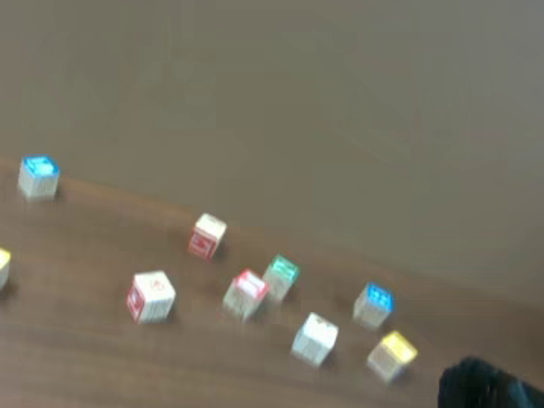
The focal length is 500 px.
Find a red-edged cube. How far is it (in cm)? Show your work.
Position in the image: (210, 226)
Endpoints: (197, 255), (215, 218)
Size in pixels = sqrt((215 - 197)^2 + (255 - 218)^2) = 41 px
Real size: about 4.5 cm
Depth = focal length * real size / size in pixels = 500 * 4.5 / 41 = 54.9 cm
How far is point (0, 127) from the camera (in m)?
0.54
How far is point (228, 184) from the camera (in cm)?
59.2
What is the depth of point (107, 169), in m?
0.58
